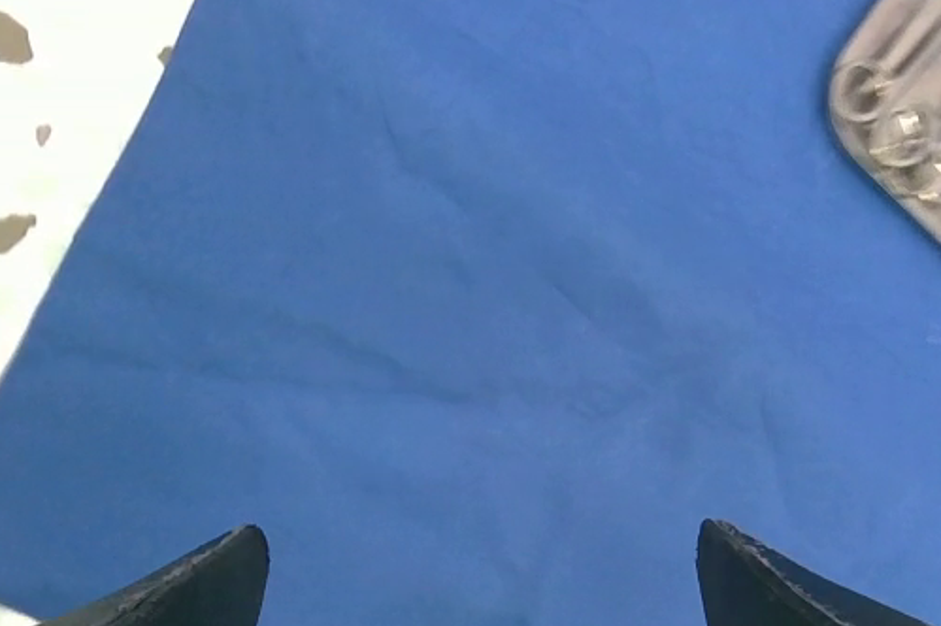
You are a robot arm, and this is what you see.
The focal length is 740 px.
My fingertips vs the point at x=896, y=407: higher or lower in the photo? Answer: lower
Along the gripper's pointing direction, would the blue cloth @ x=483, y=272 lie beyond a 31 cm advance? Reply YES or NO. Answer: NO
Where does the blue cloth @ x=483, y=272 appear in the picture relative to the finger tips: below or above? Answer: above
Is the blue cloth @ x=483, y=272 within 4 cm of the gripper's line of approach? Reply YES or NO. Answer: NO
